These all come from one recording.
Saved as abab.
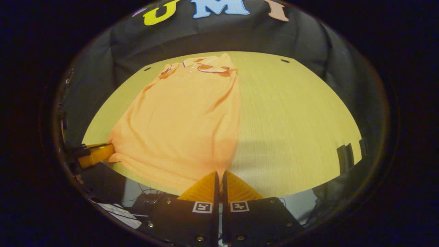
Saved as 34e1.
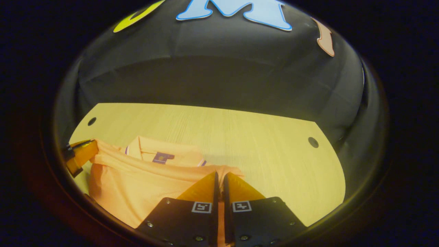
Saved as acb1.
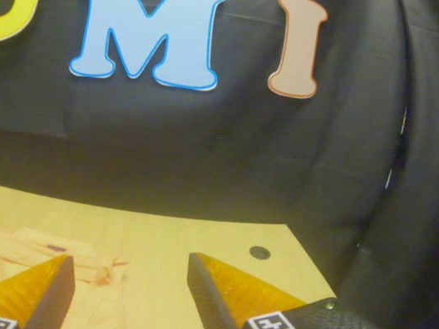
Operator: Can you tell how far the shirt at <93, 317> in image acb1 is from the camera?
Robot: 28.4 cm.
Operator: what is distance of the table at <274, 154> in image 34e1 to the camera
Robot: 22.6 cm.
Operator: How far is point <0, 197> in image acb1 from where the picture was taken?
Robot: 46.8 cm.
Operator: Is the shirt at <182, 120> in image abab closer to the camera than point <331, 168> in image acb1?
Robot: Yep.
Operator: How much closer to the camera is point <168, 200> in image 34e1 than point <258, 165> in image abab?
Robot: 8.5 cm.
